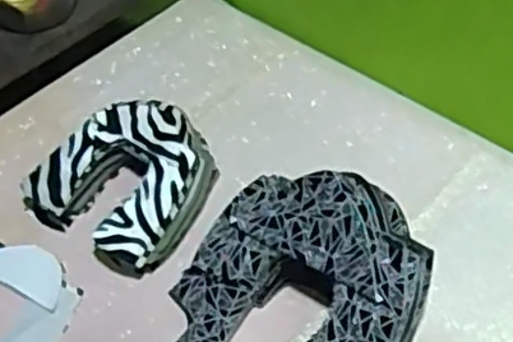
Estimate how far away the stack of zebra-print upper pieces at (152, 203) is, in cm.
74.5
